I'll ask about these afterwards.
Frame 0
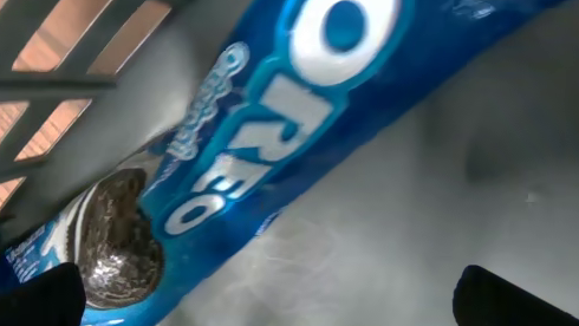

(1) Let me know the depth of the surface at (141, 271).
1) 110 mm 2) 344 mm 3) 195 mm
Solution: 1)
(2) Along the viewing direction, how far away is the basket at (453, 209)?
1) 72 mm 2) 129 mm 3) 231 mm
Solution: 2)
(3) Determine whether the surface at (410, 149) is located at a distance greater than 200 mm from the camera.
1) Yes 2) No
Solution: 2)
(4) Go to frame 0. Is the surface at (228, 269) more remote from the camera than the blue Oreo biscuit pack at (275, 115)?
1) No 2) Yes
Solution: 2)
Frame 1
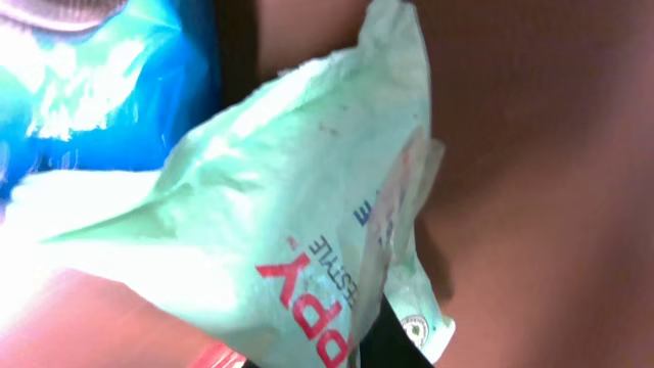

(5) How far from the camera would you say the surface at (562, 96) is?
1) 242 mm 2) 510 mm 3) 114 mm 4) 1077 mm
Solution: 3)
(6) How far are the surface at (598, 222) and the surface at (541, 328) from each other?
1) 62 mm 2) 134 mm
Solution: 1)
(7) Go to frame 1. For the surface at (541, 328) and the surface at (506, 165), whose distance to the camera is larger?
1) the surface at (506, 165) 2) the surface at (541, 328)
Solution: 2)
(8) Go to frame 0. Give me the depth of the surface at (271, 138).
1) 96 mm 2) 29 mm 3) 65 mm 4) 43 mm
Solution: 1)
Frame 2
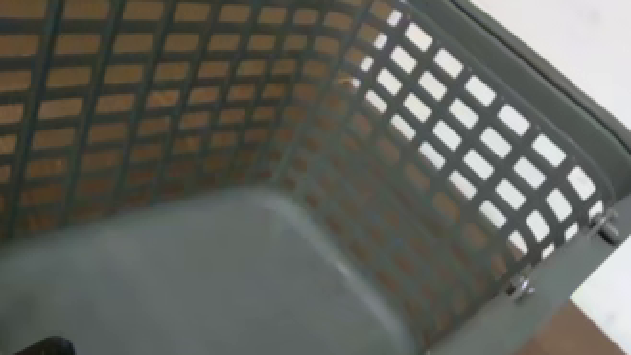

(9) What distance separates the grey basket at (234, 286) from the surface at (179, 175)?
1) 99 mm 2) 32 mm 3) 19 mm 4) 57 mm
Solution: 1)
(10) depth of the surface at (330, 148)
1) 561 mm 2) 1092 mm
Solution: 1)
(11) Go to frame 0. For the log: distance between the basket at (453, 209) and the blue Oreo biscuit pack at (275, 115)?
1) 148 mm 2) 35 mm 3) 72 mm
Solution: 3)
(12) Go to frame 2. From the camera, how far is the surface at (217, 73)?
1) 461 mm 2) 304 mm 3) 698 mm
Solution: 1)
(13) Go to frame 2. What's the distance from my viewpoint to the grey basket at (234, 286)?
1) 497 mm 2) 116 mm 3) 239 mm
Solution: 1)
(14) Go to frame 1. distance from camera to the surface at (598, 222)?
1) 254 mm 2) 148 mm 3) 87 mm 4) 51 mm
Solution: 2)
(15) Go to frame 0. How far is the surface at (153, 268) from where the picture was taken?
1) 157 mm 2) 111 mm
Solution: 2)
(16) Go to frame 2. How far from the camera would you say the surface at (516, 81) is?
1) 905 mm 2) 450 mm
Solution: 2)
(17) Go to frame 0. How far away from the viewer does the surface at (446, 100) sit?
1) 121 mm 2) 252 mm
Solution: 1)
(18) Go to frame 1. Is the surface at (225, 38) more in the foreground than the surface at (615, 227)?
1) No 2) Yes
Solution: 2)
